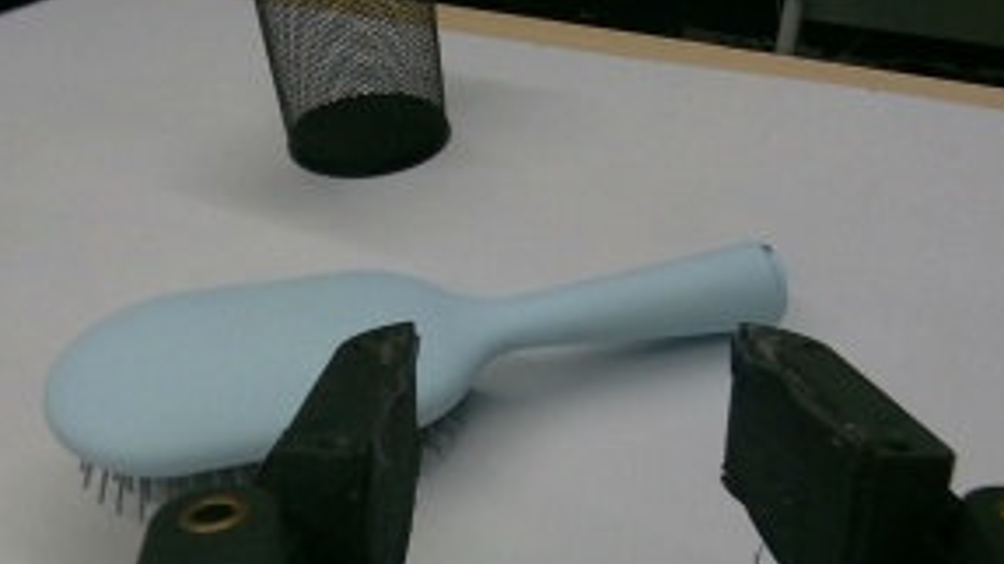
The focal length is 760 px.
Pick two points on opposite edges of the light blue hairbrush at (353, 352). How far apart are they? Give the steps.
Actual size ≈ 21.6 cm
Edge pixels: (51, 420), (775, 259)
Size in pixels = sqrt((775 - 51)^2 + (420 - 259)^2) = 742 px
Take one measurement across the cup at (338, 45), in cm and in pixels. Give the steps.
Actual size ≈ 7.4 cm
Edge pixels: (268, 52), (435, 37)
Size in pixels = sqrt((435 - 268)^2 + (52 - 37)^2) = 168 px
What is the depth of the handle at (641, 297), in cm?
23.8
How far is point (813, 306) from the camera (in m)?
0.28
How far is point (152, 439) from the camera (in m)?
0.18
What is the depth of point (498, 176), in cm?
35.8
